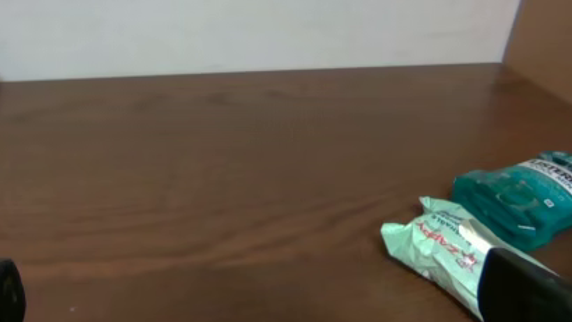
the snack bag at x=442, y=244 L/R = Right.
the snack bag at x=442, y=244 distance from lens = 0.307 m.
